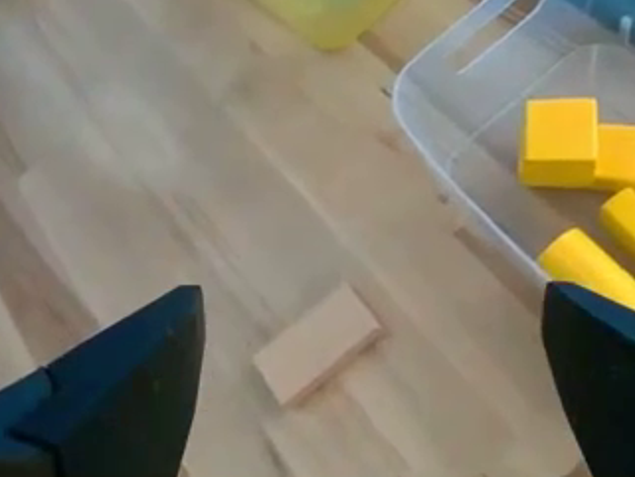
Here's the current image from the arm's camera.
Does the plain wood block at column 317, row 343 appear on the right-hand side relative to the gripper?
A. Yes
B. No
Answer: B
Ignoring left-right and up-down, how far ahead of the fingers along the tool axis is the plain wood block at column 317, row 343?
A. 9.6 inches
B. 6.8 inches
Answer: B
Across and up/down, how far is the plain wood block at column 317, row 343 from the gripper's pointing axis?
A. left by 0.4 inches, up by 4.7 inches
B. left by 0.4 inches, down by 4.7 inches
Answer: B
